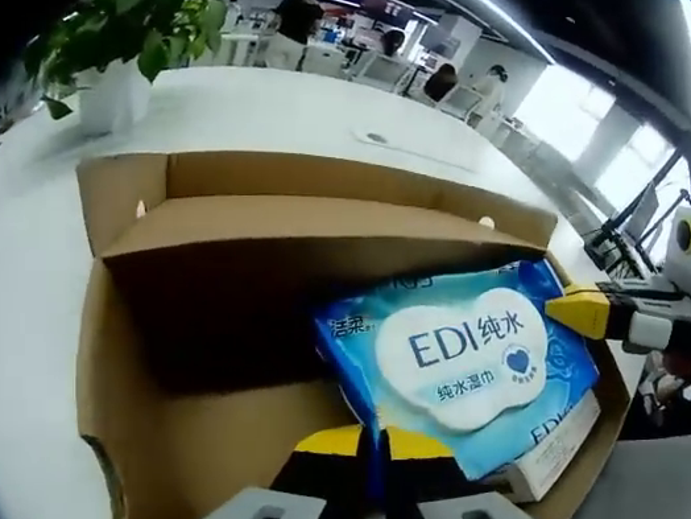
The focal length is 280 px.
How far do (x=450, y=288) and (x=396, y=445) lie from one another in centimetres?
9.8

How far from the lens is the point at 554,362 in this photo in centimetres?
12.4

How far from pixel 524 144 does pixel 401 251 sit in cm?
477.0

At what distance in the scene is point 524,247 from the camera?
17.7 cm

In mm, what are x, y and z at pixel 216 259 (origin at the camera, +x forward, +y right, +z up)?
(99, -49, 1)

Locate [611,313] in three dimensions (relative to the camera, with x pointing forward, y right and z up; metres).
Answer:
(0.110, 0.162, -0.026)

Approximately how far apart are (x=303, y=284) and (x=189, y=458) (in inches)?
4.46

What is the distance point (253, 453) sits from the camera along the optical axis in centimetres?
11.5

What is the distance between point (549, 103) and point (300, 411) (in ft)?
18.001

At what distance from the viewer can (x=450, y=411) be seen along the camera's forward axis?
0.355 feet

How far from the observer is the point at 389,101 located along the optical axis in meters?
0.794

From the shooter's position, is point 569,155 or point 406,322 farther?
point 569,155

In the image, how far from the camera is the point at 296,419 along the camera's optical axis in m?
0.135

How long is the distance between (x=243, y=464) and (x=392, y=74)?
9.023ft

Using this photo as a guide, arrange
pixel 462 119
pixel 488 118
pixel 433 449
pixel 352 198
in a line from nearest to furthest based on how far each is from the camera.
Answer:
pixel 433 449, pixel 352 198, pixel 462 119, pixel 488 118

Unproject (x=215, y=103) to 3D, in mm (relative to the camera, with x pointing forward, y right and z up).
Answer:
(424, -249, 299)

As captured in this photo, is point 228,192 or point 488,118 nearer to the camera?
point 228,192

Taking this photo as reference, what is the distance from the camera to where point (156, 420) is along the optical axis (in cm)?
10.7

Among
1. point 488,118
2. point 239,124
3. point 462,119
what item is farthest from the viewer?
point 488,118

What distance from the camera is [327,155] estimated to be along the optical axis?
1.201ft

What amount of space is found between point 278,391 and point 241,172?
0.580ft

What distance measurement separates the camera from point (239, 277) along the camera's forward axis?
0.108 metres

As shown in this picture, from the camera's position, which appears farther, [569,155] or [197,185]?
[569,155]
